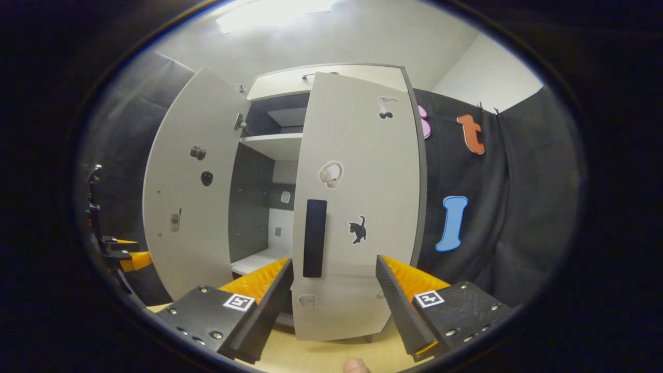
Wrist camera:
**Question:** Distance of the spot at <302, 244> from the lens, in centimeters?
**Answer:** 26 cm

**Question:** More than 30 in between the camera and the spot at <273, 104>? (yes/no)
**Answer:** no

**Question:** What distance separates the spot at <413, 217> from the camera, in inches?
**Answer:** 12 in

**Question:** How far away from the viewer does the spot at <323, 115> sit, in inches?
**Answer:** 11 in

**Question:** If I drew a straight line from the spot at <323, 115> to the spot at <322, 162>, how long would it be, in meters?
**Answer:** 0.11 m

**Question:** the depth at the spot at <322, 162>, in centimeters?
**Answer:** 27 cm

